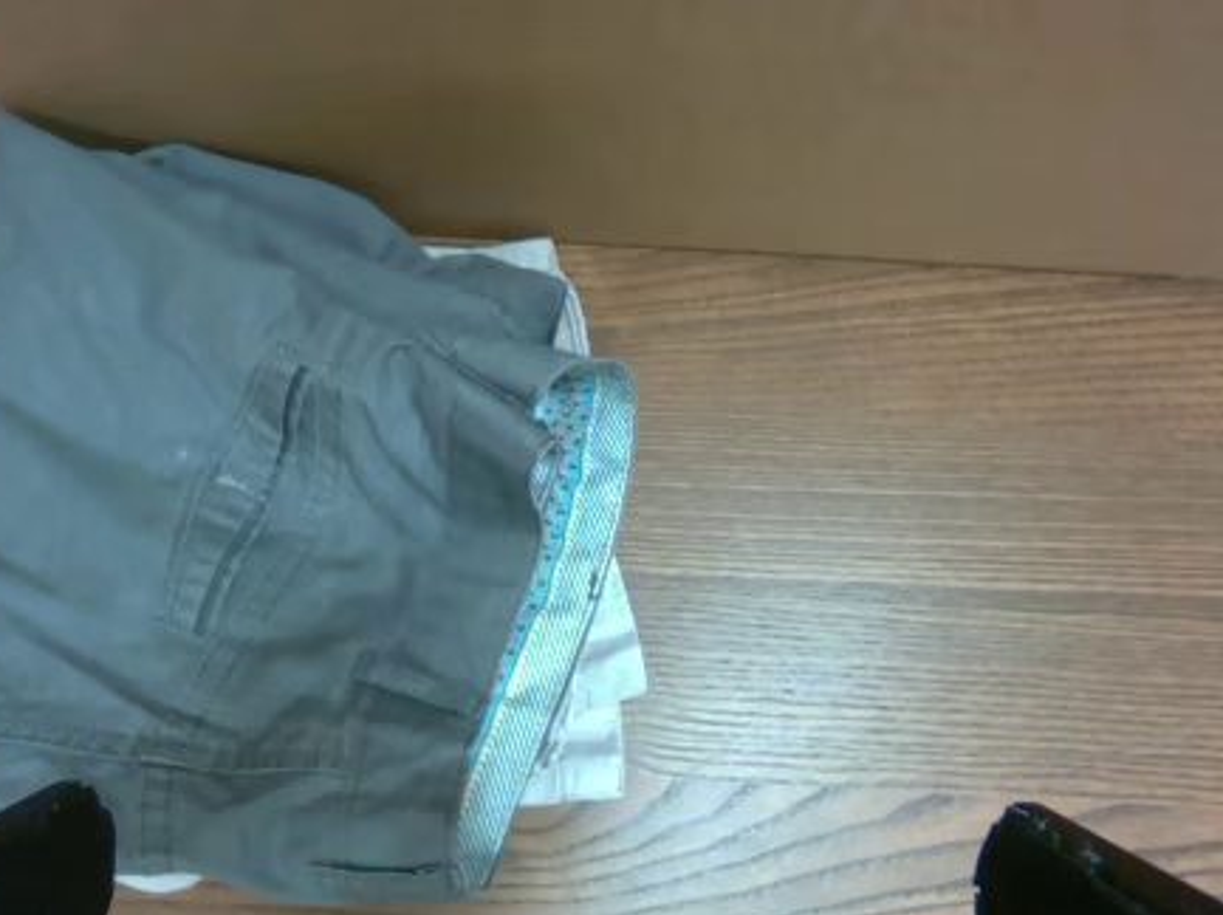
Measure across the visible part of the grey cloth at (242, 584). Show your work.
Actual size ~ 25.9 cm
Edges: (182, 871), (326, 186)
Size in the image = sqrt((326 - 182)**2 + (871 - 186)**2) = 700 px
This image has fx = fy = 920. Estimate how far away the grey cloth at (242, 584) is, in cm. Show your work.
Depth = focal length * actual size / size in the image = 920 * 25.9 / 700 = 34.0 cm
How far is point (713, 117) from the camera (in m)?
0.346
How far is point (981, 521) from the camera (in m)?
0.428
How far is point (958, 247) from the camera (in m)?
0.439
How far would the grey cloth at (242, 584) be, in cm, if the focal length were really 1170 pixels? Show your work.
Depth = focal length * actual size / size in the image = 1170 * 25.9 / 700 = 43.3 cm
